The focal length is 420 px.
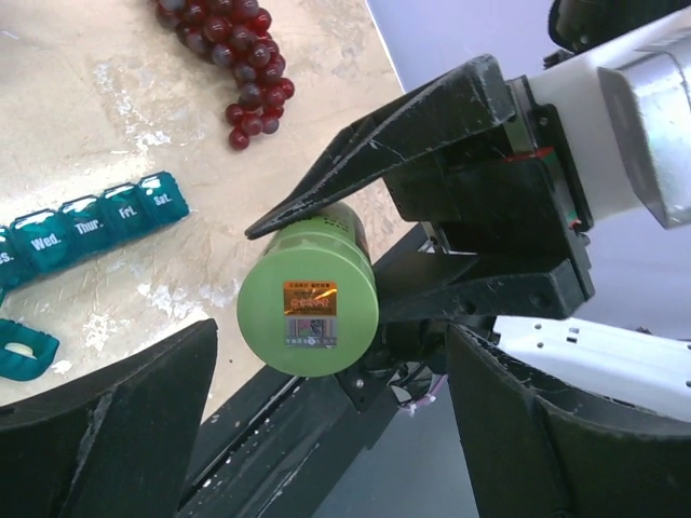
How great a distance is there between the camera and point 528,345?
0.38 meters

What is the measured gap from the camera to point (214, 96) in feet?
1.30

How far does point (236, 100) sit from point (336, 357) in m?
0.34

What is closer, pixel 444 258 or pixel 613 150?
pixel 613 150

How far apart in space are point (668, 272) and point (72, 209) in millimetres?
697

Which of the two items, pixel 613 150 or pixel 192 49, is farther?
pixel 192 49

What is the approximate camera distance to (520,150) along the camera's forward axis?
153mm

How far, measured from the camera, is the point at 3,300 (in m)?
0.28

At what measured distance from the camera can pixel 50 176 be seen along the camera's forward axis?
0.30 m

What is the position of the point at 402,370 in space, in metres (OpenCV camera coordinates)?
(0.061, 0.134, 0.520)

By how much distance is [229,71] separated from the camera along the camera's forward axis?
411mm

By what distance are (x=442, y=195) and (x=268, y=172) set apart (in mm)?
277

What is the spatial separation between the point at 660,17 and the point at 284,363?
0.635ft

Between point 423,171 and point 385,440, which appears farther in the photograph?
point 385,440

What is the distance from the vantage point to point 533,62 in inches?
21.02

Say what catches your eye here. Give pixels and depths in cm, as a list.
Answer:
- green cap [308, 313]: 14.6 cm
- containers [98, 221]: 30.0 cm

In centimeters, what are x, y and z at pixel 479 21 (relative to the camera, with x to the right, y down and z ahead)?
(16.7, -31.6, 54.5)

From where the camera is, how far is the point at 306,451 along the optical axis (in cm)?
42.1
